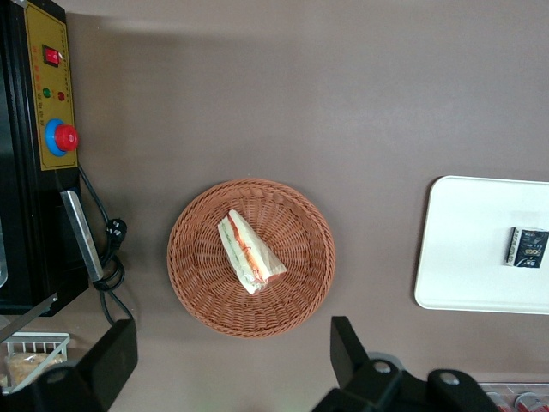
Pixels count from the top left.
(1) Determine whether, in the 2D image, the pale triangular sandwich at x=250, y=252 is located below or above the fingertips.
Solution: above
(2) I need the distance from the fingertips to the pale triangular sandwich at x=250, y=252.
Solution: ~37.3 cm
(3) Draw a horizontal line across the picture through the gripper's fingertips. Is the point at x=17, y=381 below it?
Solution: yes
